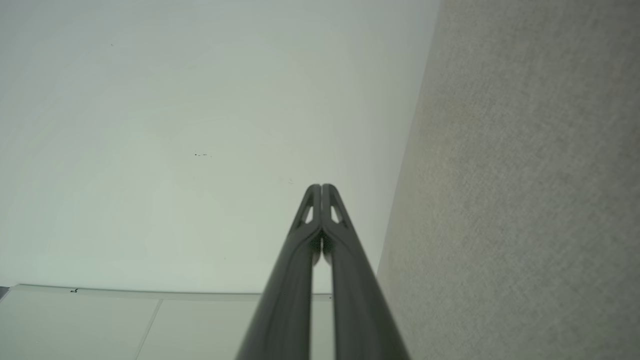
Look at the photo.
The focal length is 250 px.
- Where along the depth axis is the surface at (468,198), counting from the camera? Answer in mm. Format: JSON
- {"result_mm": 216}
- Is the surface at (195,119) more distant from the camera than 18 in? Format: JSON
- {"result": true}
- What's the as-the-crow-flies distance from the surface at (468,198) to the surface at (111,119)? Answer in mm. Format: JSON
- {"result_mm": 801}
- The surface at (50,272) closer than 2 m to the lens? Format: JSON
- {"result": true}
